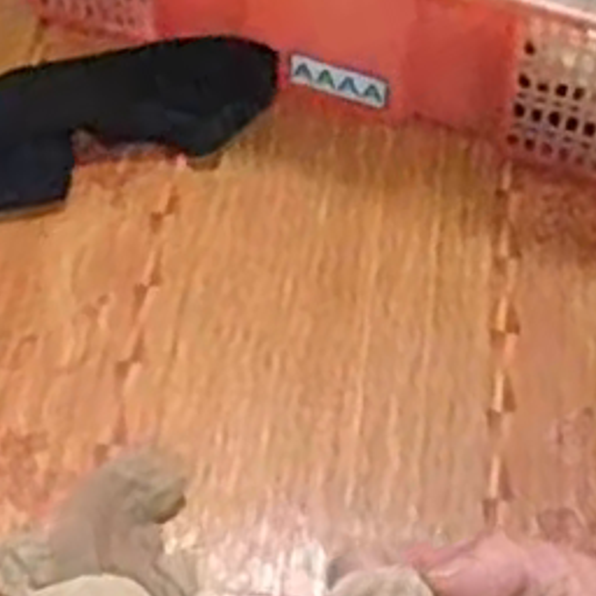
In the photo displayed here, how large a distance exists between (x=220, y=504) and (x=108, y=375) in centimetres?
9.2

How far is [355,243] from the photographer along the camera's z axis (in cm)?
75.6

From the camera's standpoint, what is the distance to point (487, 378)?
70.6cm

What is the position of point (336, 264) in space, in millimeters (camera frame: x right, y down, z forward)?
(22, -19, 750)

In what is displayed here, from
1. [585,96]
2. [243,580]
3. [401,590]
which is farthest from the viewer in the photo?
[585,96]

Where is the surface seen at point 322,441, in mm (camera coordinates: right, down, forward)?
(13, 73, 693)

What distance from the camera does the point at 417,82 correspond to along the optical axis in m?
0.762

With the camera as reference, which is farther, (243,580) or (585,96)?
(585,96)

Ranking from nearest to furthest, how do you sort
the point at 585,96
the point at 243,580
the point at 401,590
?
the point at 401,590
the point at 243,580
the point at 585,96

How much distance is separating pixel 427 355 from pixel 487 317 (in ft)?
0.133

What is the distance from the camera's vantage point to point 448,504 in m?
0.675

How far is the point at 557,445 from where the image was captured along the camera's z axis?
0.686 metres

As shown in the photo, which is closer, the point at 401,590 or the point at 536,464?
the point at 401,590

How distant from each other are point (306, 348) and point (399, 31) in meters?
0.181

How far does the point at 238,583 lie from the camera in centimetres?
65.0

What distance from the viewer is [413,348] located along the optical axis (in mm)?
718

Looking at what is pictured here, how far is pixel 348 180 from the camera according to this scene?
0.781m

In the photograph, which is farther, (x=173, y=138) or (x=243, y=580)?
(x=173, y=138)

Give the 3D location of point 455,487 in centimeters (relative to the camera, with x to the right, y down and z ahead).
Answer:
(7.9, 9.5, 67.9)

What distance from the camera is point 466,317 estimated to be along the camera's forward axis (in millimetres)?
726

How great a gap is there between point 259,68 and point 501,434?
0.272m

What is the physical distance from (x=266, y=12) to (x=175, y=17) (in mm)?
62

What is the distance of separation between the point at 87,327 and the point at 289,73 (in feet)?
0.637
